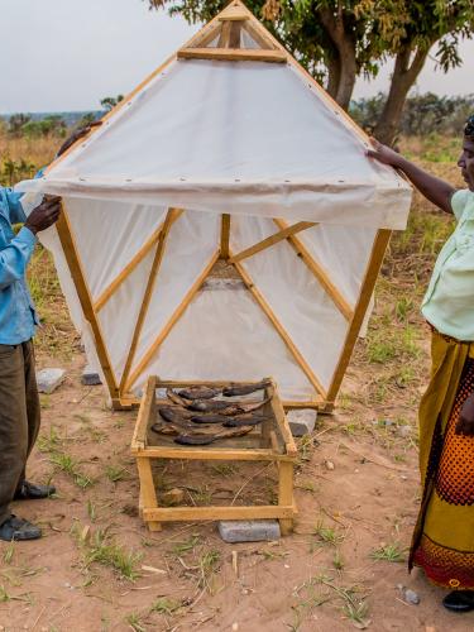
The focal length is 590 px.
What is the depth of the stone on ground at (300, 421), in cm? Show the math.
Edge pixels: (286, 418), (317, 418)
Physical size ≈ 18.7 cm
Apparent size = 317 − 286 = 31 px
Depth = focal length × physical size ÷ apparent size = 590 × 18.7 ÷ 31 = 355.9 cm
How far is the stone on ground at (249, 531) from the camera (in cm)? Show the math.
Edge pixels: (218, 532), (280, 530)
Physical size ≈ 29.1 cm
Apparent size = √((280 − 218)² + (532 − 530)²) = 62 px
Depth = focal length × physical size ÷ apparent size = 590 × 29.1 ÷ 62 = 276.9 cm
